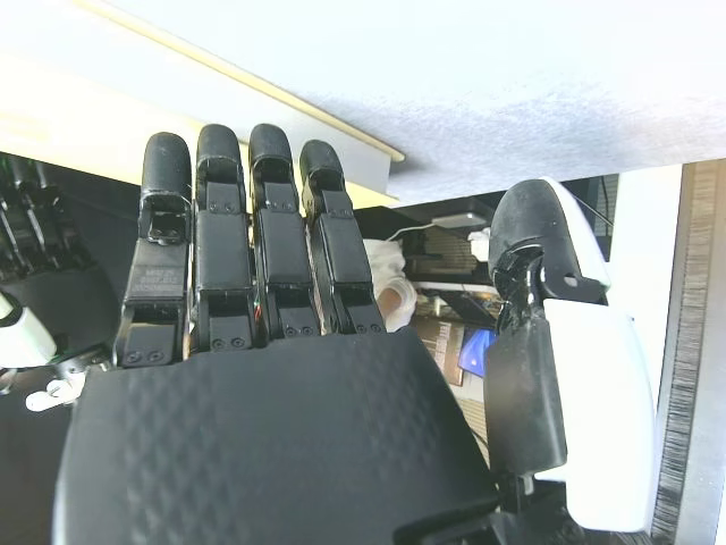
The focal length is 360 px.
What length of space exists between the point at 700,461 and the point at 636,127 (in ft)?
1.159

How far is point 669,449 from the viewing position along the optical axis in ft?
1.162

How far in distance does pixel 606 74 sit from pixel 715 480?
1.316ft

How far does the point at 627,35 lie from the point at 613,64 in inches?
0.62

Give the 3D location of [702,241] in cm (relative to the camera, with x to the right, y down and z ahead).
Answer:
(35.0, -5.3, 35.5)

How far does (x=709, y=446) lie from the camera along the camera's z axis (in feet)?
1.068

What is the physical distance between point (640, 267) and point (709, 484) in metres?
0.227

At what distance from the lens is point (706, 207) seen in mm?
357

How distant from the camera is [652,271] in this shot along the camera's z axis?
1.269 feet

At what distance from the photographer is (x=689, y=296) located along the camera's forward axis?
35.7 centimetres

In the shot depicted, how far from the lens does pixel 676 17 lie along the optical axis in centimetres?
10.2

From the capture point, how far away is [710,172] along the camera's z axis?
35.7 cm

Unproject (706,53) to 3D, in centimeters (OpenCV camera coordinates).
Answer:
(11.8, -8.2, 11.4)

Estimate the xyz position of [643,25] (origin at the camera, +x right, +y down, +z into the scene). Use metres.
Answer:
(0.089, -0.085, 0.108)

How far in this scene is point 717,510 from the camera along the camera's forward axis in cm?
31.3

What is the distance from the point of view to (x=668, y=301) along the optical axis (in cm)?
37.1

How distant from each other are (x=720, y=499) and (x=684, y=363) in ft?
0.418
